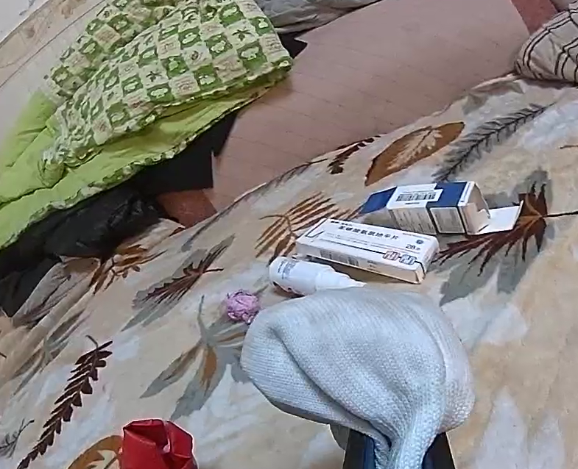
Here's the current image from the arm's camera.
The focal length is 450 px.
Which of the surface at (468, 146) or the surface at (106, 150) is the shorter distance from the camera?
The surface at (468, 146)
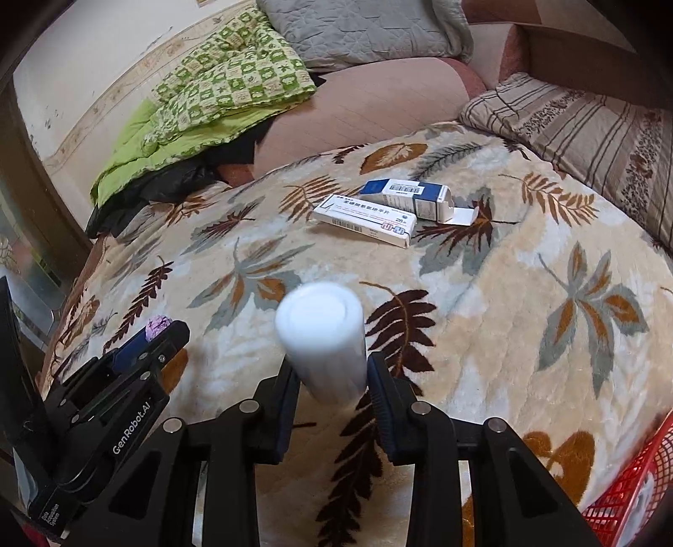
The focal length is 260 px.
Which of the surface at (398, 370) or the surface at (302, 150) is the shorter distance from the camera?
The surface at (398, 370)
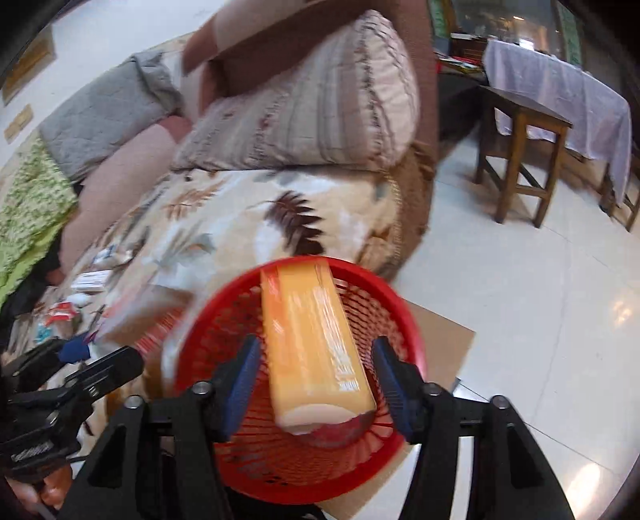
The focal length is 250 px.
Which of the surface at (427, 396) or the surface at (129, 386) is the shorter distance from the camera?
The surface at (427, 396)
